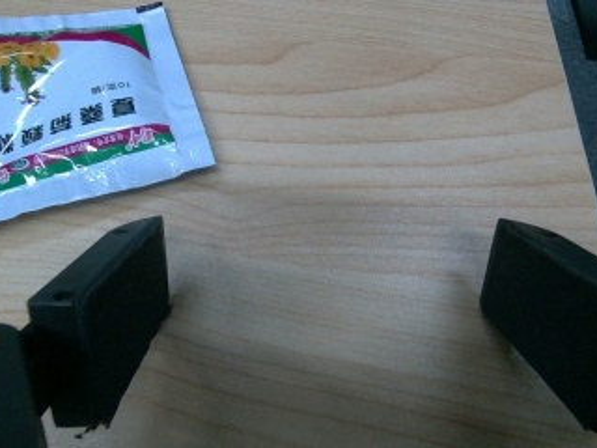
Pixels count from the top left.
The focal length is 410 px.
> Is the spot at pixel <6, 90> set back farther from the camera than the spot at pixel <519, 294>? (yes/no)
yes
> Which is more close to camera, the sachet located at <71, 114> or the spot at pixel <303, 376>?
the spot at pixel <303, 376>
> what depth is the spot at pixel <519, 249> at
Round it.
approximately 8 cm
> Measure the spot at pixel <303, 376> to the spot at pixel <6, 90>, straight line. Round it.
approximately 12 cm
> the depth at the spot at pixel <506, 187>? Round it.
approximately 12 cm
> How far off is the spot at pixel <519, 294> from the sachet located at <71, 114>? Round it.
approximately 12 cm
